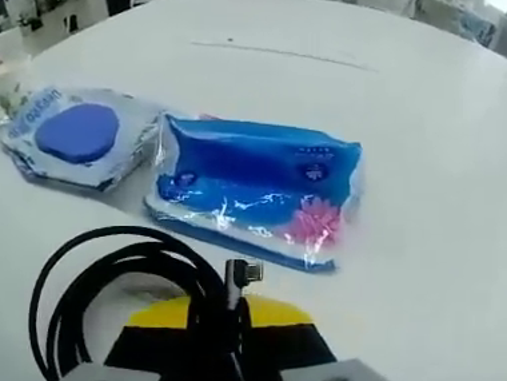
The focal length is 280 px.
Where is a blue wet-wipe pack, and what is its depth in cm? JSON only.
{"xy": [256, 187], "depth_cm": 18.0}
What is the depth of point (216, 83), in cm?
31.8
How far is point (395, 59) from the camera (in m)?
0.372
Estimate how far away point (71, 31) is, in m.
3.960
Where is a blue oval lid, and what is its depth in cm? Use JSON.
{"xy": [82, 133], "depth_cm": 24.7}
